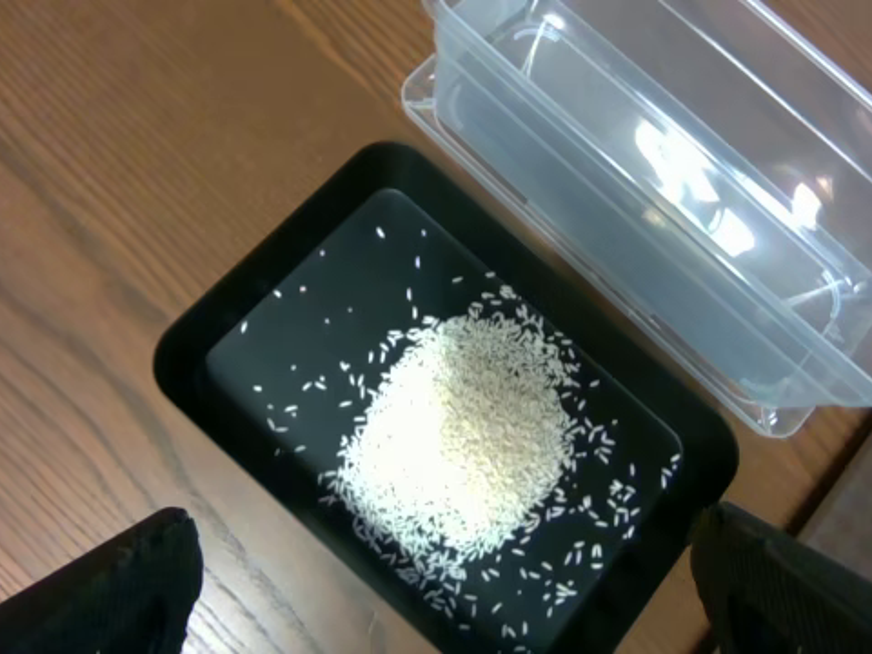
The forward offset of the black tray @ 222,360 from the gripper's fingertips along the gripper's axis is 218 millimeters.
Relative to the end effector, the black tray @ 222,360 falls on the left.
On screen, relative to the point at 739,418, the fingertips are lower.
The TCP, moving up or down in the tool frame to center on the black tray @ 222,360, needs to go 90 millimeters down.
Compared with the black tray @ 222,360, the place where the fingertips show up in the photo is lower.
